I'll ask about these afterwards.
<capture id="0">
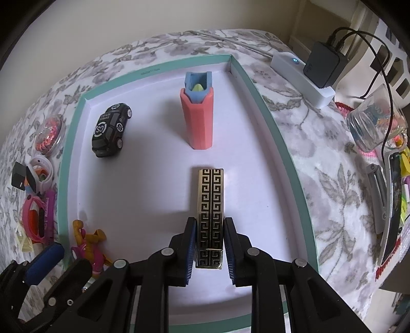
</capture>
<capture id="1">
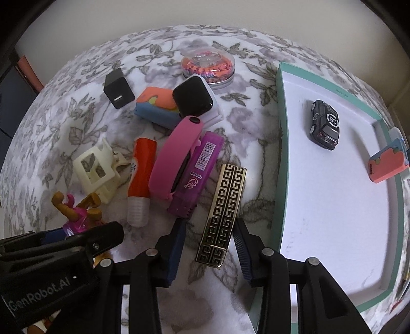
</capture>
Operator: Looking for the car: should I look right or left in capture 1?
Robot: right
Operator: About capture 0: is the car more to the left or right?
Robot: left
